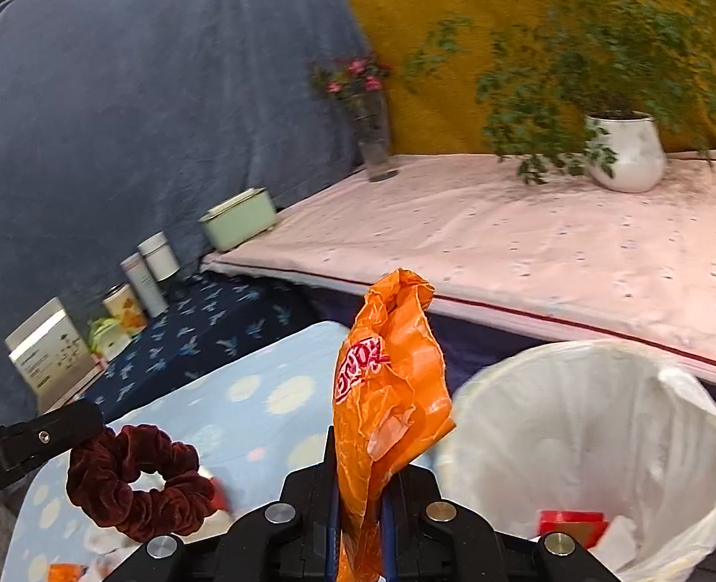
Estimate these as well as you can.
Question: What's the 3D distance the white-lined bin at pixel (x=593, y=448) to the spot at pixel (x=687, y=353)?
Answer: 17.2 cm.

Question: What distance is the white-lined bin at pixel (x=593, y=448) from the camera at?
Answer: 35.6 cm.

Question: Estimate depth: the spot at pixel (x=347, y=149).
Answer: 130.1 cm.

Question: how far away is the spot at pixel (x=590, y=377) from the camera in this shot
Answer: 32.9 cm.

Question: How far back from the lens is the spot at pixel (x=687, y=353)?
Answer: 24.6 cm.

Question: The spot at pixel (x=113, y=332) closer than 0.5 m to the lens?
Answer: No.

